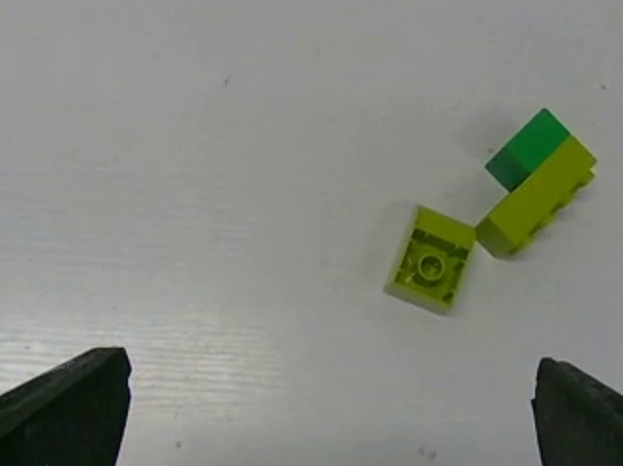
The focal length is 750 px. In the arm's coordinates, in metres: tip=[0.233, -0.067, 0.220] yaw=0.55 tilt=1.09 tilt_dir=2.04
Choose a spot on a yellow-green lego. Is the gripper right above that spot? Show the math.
Yellow-green lego: pixel (427, 272)
Going straight down, the gripper lands at: (273, 412)
Error right in the image ≈ 0.072 m
Error up in the image ≈ 0.070 m
Image right, in the arm's axes = (cos(yaw), sin(yaw)) = (cos(0.55), sin(0.55)) = (0.853, 0.523)
Image up, in the arm's axes = (-sin(yaw), cos(yaw)) = (-0.523, 0.853)
Move = error right × image right + error up × image up = 0.072 × (0.853, 0.523) + 0.070 × (-0.523, 0.853) = (0.025, 0.097) m
Target = tip + move = (0.233, -0.067) + (0.025, 0.097) = (0.258, 0.030) m
Distance to move = √(0.025² + 0.097²) = 0.100 m
Lined up (within 0.02 m)? 0.100 ≥ 0.02, so no
